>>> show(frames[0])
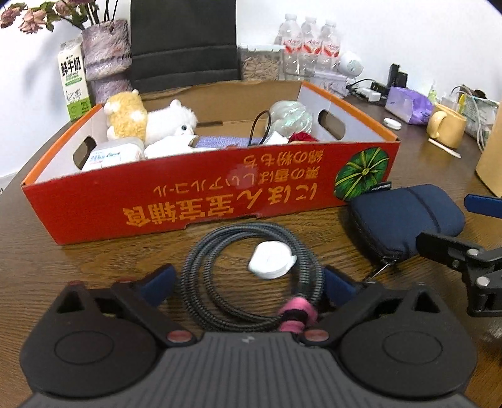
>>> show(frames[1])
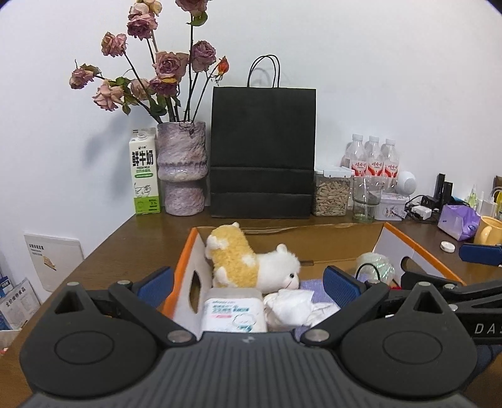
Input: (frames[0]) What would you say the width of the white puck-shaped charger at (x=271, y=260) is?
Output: Close to 28 mm.
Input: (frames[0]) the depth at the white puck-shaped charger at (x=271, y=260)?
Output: The white puck-shaped charger at (x=271, y=260) sits about 154 mm away.
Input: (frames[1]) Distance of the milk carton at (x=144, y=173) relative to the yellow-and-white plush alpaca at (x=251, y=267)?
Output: 439 mm
